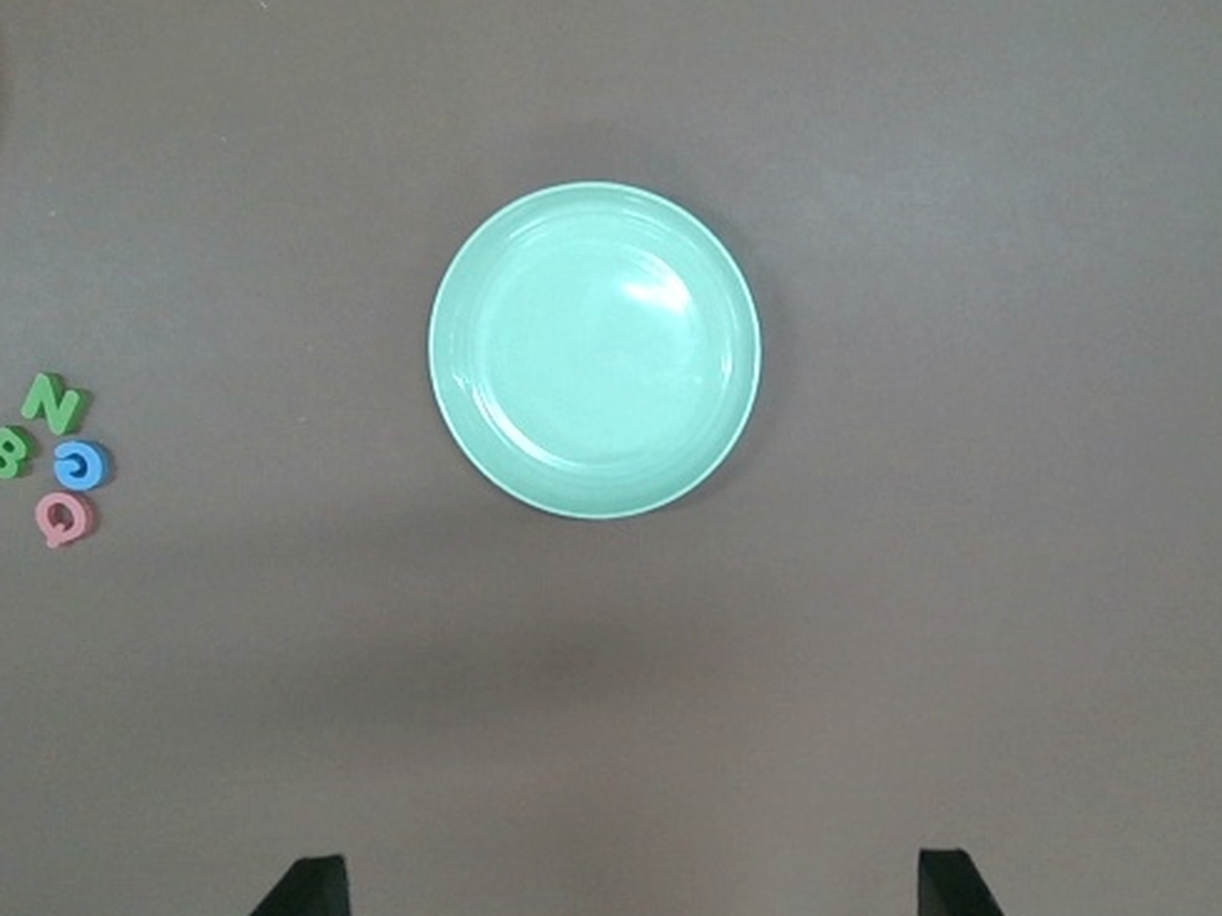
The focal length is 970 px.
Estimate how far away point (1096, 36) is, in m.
0.56
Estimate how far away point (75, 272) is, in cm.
59.6
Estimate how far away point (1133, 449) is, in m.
0.60
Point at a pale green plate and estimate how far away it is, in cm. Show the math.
Position in the image: (596, 322)
Edges: (477, 232), (713, 467)
Apparent size = sqrt((713 - 477)^2 + (467 - 232)^2) = 333 px
Real size ≈ 19.7 cm
Depth = focal length * real size / apparent size = 970 * 19.7 / 333 = 57.4 cm
